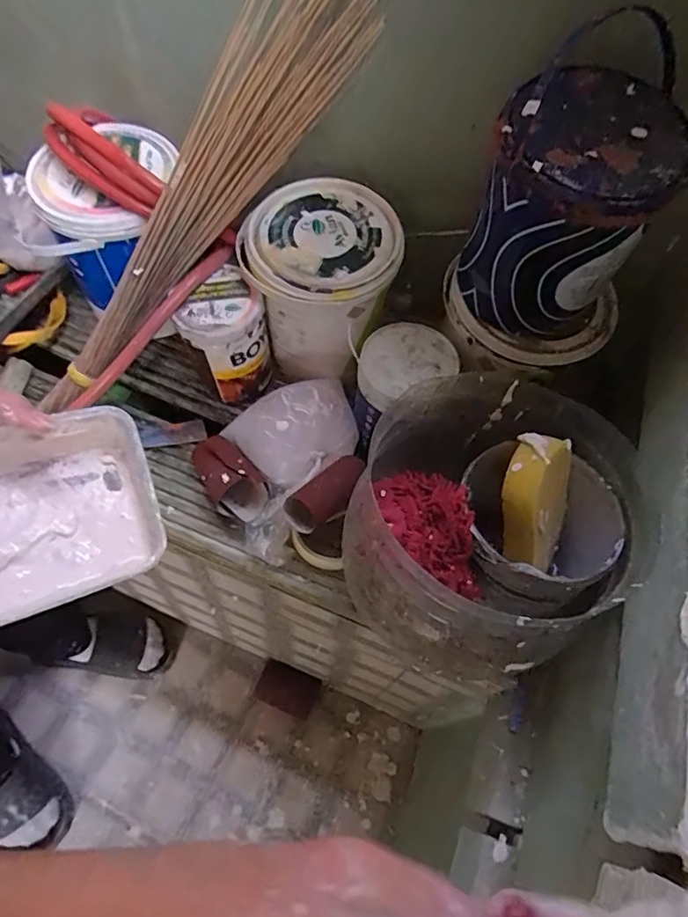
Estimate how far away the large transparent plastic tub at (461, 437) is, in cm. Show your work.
Opposite edges: (343, 532), (657, 532)
Actual span ≈ 29.0 cm
Span in the image = 657 - 343 = 314 px
Focal length ≈ 520 px
Depth = focal length · actual span / span in the image = 520 · 29.0 / 314 = 48.0 cm
